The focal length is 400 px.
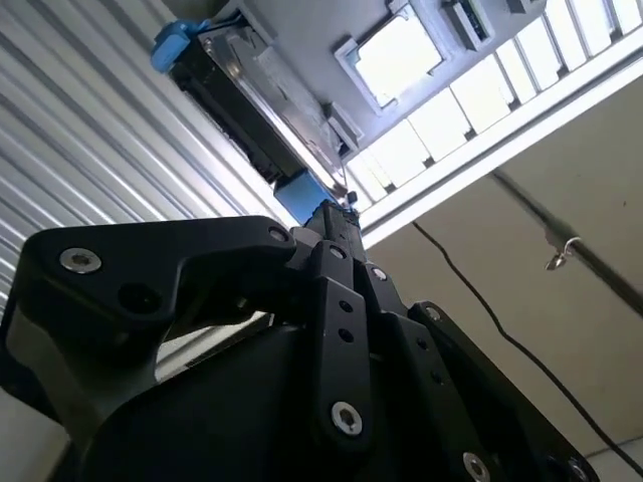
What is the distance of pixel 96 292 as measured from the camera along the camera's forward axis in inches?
2.51

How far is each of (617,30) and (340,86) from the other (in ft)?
0.680

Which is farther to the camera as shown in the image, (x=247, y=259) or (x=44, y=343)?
(x=247, y=259)

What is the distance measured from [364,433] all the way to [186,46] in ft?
0.476

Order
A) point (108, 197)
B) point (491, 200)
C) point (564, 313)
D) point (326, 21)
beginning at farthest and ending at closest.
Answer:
1. point (564, 313)
2. point (491, 200)
3. point (108, 197)
4. point (326, 21)

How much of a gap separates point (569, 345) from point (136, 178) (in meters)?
1.554

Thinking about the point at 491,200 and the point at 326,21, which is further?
the point at 491,200

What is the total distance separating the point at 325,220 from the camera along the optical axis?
14.3 cm

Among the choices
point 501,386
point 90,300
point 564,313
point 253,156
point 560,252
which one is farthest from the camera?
point 564,313

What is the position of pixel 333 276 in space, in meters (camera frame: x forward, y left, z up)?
(0.103, -0.003, -0.008)

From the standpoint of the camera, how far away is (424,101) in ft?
1.009

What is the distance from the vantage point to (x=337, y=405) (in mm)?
63

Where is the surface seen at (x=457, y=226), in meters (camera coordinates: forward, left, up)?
(1.184, -0.406, 0.054)

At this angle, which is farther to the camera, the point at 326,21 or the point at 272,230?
the point at 326,21

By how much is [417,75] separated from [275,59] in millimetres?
102

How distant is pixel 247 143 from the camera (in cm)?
17.4

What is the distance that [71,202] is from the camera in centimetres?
35.4

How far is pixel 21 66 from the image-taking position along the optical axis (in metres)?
0.294

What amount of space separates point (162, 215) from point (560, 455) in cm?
35.2

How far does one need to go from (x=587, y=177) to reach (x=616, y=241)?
276 millimetres

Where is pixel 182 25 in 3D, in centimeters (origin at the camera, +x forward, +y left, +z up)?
(15.1, 5.4, 8.4)

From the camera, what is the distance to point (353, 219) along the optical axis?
15.7 centimetres

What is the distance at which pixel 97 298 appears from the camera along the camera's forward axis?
63mm
